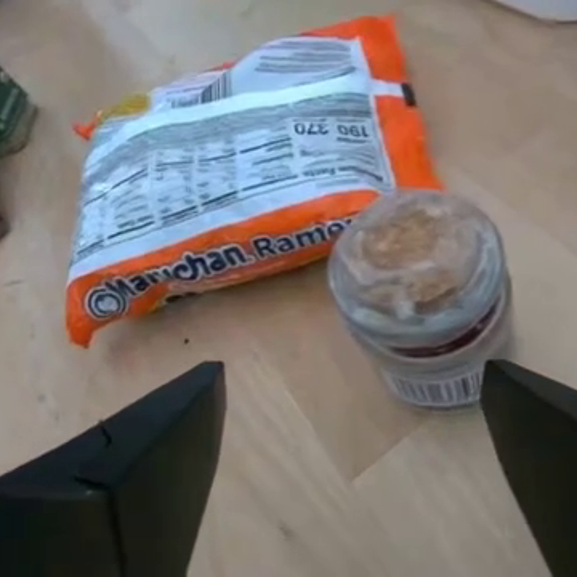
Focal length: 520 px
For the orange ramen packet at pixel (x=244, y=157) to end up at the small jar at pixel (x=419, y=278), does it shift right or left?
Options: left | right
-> right
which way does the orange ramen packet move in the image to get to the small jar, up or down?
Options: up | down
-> down
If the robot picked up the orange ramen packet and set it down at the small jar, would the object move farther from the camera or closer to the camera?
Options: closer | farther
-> closer
